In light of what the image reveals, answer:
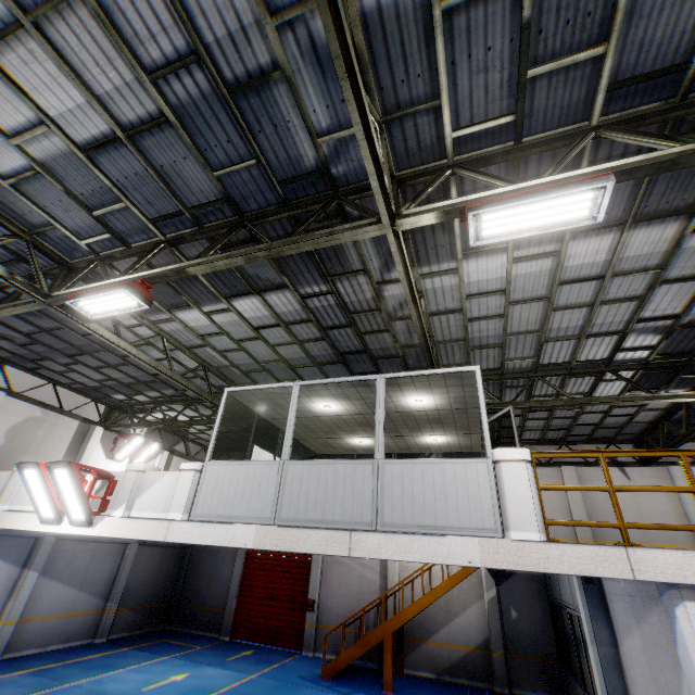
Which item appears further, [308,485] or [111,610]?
[111,610]

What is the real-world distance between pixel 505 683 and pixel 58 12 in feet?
68.3

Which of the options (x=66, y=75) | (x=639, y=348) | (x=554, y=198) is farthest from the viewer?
(x=639, y=348)

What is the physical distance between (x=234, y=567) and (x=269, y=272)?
680 inches

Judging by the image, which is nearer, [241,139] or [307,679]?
[241,139]

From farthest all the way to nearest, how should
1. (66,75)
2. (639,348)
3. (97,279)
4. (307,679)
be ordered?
(307,679) > (639,348) > (97,279) > (66,75)

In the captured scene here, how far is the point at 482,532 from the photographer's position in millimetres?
5430

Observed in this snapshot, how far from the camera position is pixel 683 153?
160 inches

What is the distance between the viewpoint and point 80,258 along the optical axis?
7945 mm

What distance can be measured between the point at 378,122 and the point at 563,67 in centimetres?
234

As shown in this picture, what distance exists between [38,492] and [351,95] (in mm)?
10374

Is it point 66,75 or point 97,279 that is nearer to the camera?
point 66,75

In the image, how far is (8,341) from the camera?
11.7 meters

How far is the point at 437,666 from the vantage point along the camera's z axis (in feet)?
45.3

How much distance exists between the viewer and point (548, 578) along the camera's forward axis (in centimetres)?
1288

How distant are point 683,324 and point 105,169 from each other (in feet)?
41.9

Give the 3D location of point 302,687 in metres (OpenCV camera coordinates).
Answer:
(-1.49, 11.24, 11.48)

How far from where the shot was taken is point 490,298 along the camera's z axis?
8102 millimetres

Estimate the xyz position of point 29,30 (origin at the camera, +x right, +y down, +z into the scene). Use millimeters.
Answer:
(-3960, -3946, 4332)

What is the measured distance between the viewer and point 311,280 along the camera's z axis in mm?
8023

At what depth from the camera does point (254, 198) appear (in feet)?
20.5

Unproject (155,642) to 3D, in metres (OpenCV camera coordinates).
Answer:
(-8.43, 12.97, 15.29)

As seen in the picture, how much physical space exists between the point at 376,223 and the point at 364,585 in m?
16.8
